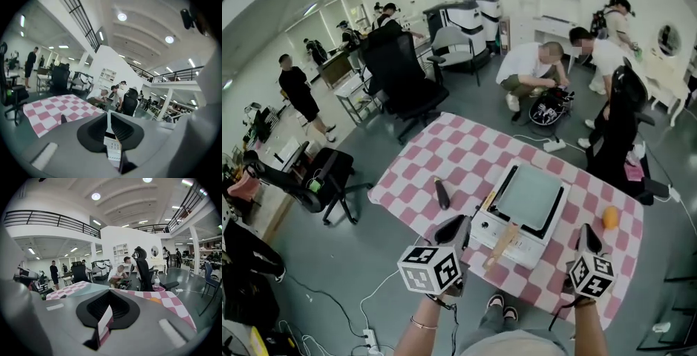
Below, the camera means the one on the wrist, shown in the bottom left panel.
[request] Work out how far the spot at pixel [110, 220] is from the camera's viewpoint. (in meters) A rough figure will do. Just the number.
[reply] 5.77
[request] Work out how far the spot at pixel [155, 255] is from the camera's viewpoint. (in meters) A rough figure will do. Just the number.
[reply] 2.43
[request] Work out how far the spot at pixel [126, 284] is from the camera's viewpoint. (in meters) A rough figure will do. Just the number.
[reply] 1.80
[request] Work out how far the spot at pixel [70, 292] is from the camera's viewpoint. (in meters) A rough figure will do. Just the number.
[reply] 0.47
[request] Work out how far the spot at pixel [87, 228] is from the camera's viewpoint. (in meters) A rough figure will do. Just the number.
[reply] 3.33
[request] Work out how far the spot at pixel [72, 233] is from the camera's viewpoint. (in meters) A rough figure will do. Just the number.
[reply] 2.14
